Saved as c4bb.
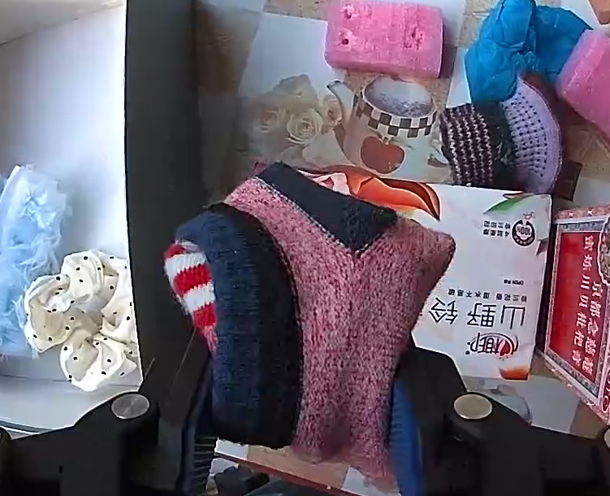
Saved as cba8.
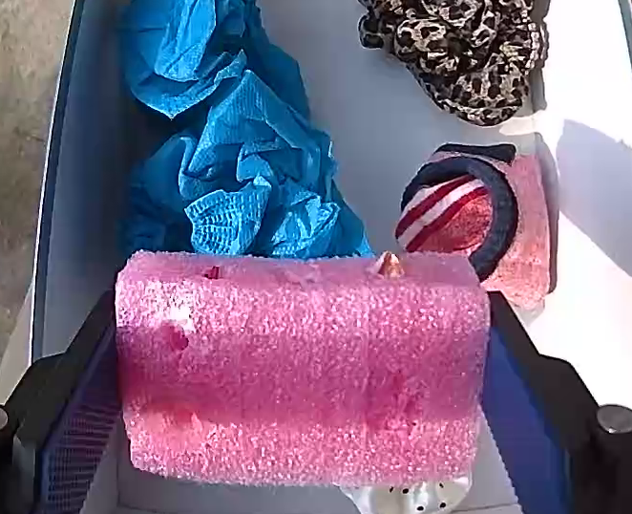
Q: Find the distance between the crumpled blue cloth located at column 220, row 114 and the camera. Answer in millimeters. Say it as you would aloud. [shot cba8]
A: One hundred eighty-four millimetres.
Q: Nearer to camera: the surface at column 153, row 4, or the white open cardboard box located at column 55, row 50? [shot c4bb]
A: The surface at column 153, row 4.
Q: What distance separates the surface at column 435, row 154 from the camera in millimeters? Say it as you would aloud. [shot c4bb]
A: Two hundred ninety millimetres.
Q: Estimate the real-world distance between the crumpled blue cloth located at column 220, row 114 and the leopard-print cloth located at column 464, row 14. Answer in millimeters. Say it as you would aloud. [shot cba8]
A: One hundred twenty-seven millimetres.
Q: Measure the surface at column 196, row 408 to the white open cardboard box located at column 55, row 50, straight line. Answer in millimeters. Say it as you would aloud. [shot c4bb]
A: Three hundred fifty-four millimetres.
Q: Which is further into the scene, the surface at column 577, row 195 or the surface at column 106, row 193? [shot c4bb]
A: The surface at column 106, row 193.
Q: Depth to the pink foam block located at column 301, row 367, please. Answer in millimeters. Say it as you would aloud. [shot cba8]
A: One hundred six millimetres.
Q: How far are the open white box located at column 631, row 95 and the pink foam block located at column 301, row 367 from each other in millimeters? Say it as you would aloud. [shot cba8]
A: One hundred sixty-two millimetres.
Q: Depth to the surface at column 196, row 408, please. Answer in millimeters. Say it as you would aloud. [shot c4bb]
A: Eighty-six millimetres.
